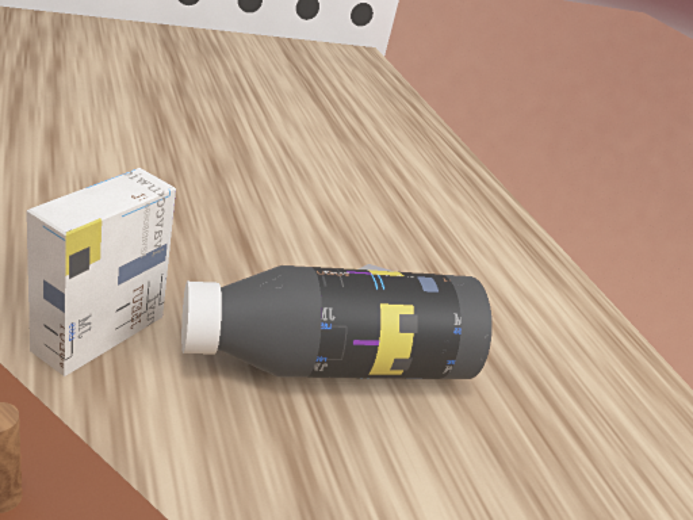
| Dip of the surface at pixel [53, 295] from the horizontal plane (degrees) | 90° |
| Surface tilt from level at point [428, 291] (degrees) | 11° |
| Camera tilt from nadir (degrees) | 57° |
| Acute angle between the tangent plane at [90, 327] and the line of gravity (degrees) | 0° |
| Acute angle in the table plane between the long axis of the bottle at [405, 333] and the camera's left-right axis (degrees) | 12° |
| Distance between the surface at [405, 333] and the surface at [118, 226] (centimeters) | 12.4 centimetres |
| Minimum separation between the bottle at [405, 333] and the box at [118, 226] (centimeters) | 1.4 centimetres |
